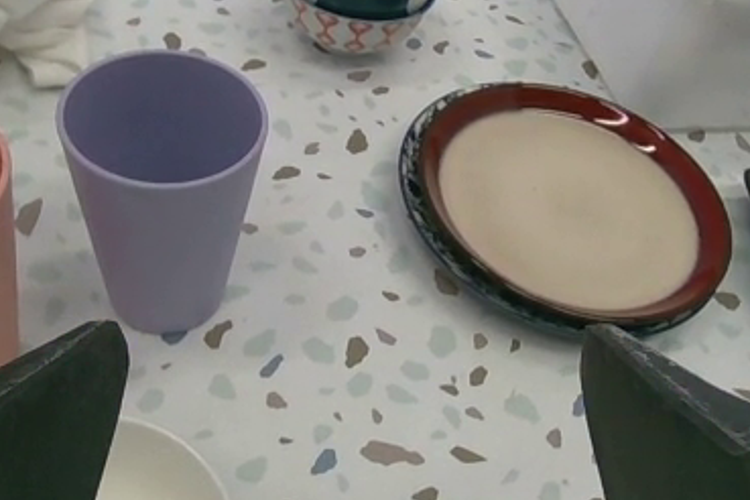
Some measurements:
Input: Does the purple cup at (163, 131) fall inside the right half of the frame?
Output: no
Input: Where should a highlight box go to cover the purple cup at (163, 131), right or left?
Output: left
